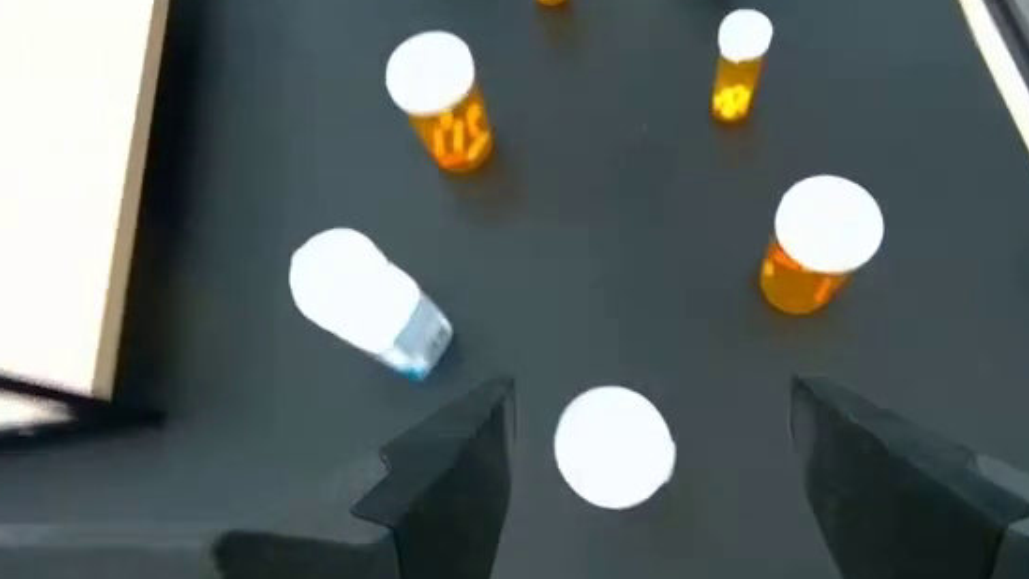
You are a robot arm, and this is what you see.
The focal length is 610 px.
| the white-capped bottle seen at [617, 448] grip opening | 45 millimeters |
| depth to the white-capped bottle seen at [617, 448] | 238 millimeters |
